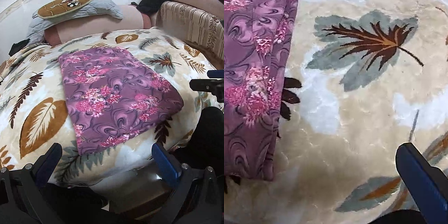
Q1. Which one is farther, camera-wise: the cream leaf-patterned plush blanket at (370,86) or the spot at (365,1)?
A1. The spot at (365,1).

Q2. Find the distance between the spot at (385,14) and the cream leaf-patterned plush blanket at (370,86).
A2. Around 132 millimetres, point to point.

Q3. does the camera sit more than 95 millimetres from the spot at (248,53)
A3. Yes

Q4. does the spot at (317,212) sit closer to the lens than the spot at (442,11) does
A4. Yes

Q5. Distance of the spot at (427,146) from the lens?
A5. Approximately 210 millimetres.

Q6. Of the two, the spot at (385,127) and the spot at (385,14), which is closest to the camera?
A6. That would be the spot at (385,127).

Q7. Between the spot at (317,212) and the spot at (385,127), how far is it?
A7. Around 105 millimetres, point to point.

